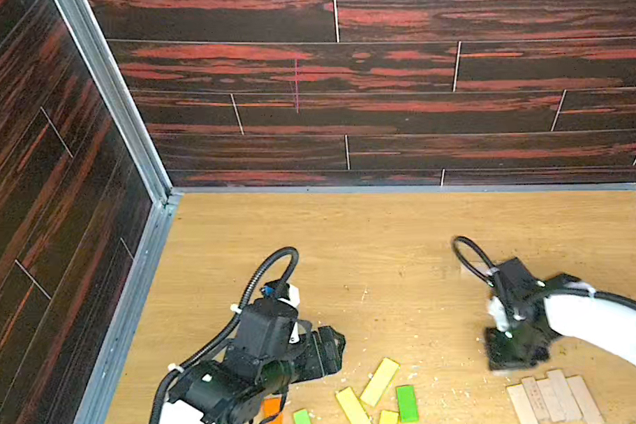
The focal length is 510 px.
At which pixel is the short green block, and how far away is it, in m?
(408, 410), 0.884 m
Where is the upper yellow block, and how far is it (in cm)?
(376, 386), 90.8 cm
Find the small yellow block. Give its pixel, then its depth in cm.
(388, 419), 86.5 cm
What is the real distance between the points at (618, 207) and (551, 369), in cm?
47.8
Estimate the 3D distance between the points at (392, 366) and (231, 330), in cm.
39.2
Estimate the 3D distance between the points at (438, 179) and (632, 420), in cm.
64.5
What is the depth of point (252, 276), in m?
0.604
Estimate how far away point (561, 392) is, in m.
0.887
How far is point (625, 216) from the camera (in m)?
1.166
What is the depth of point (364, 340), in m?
0.990
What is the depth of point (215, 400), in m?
0.540
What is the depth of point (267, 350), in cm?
60.5
